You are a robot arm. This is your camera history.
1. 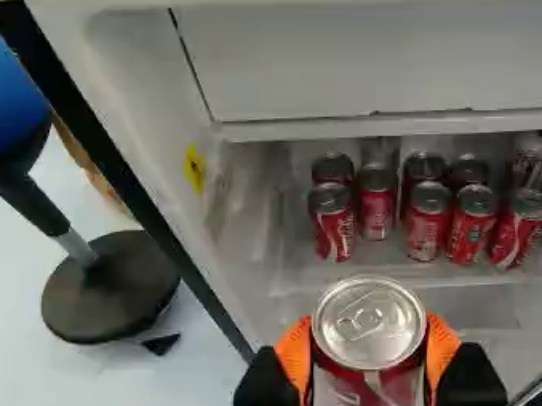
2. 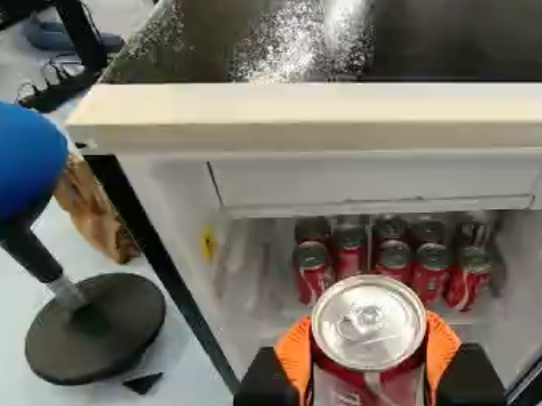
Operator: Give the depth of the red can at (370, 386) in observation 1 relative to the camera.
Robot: approx. 16.8 centimetres
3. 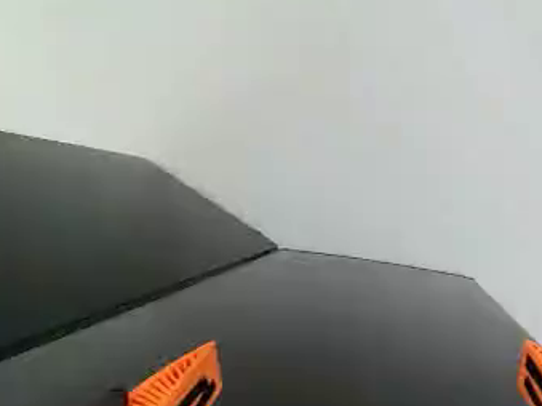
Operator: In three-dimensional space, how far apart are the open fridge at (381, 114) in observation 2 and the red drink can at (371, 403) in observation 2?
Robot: approx. 17.3 centimetres
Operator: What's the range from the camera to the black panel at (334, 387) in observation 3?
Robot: approx. 25.5 centimetres
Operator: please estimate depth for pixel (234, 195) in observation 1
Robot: approx. 38.6 centimetres
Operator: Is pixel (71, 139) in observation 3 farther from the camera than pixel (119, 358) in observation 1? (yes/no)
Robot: yes
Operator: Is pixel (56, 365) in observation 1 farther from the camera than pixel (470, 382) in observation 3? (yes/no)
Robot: yes
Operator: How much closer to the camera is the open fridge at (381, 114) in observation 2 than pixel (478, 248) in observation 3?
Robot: 55.0 centimetres
